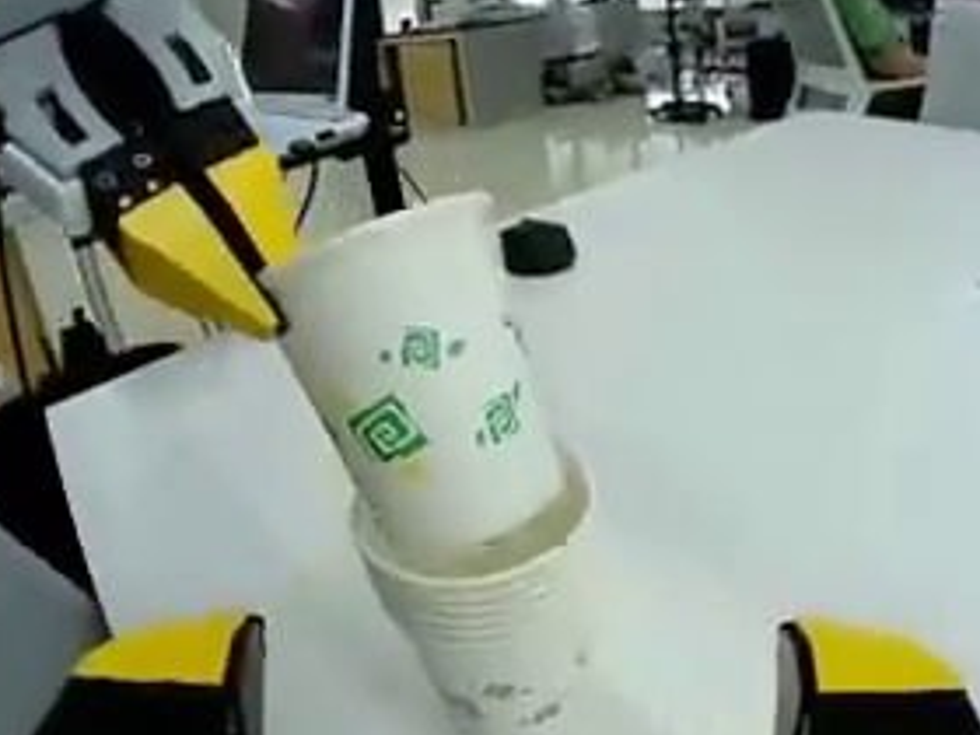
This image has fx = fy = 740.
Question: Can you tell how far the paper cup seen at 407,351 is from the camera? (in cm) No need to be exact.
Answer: ~18 centimetres

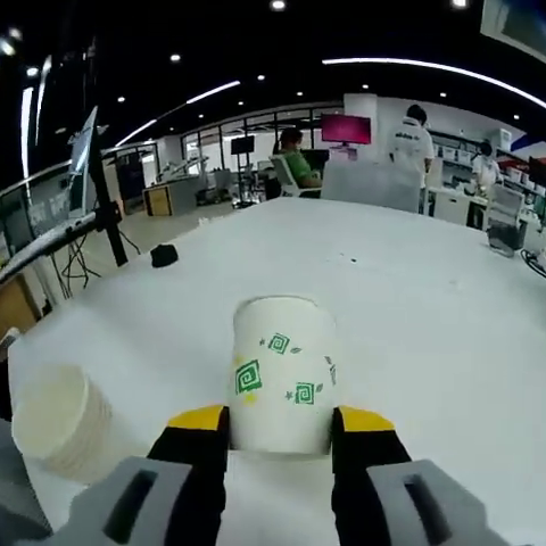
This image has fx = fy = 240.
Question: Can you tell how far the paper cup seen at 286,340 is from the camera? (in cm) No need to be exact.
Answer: ~11 centimetres

